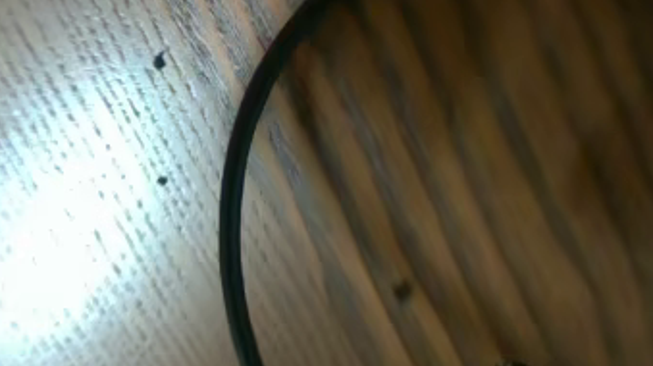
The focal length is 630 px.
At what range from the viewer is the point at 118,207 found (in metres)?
0.15

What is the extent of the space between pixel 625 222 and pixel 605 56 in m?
0.04

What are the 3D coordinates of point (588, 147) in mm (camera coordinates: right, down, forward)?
(53, -7, 138)

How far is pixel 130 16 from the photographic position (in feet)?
0.43

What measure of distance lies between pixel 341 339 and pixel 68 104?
88 mm

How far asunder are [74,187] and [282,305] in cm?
5.9

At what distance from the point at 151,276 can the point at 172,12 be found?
0.07 meters

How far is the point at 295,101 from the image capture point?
0.14 m

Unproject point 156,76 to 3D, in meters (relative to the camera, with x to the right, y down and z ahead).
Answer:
(-0.038, -0.024, 0.136)

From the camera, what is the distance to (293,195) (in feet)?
0.48

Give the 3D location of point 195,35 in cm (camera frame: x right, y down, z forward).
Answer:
(-2.8, -3.2, 13.2)

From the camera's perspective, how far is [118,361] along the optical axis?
0.542ft

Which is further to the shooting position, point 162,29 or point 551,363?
point 551,363

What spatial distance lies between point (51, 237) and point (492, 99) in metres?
0.11

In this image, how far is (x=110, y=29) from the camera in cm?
13.2

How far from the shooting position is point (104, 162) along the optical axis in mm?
144

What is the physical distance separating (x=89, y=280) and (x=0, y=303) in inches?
1.15

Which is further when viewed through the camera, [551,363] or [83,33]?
[551,363]

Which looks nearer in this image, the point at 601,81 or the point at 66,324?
the point at 601,81

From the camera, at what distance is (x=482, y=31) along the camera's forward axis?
130mm

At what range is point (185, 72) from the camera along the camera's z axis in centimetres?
13.5
